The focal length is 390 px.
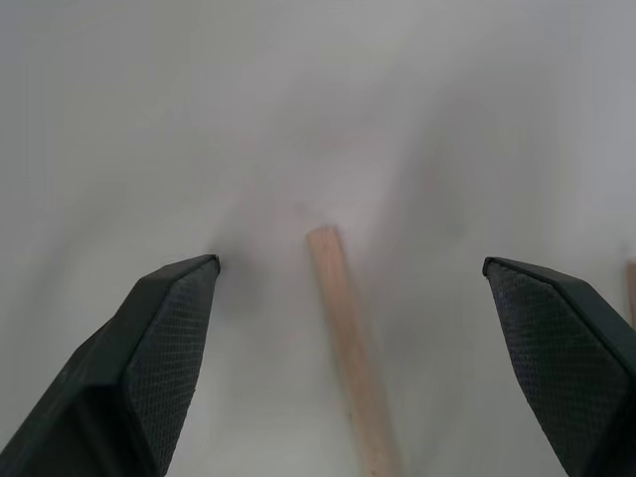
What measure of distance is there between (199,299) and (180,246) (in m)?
0.03

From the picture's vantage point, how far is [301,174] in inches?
4.26

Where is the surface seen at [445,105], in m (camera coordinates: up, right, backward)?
(0.039, 0.037, -0.112)

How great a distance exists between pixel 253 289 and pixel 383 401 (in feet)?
0.16

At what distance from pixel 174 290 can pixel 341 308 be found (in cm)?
5.1

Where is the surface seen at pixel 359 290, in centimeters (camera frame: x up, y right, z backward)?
(-1.4, 1.2, -11.1)

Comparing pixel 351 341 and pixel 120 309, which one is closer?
pixel 120 309

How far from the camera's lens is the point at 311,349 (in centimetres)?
10.8

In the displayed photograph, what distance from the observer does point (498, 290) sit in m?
0.10

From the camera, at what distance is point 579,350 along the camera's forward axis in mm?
65

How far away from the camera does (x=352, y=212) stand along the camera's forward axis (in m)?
0.11

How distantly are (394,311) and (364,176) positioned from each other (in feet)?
0.13

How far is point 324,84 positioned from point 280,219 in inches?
1.53

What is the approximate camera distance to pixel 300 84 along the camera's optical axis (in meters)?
0.11

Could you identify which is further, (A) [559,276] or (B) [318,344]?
(B) [318,344]

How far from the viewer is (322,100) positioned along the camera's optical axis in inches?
4.24

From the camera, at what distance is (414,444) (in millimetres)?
111

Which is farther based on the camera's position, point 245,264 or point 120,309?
point 245,264

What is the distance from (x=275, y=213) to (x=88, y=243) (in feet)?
0.16

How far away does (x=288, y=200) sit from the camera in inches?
4.28

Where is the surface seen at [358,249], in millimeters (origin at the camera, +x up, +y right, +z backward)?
(-3, 11, -109)
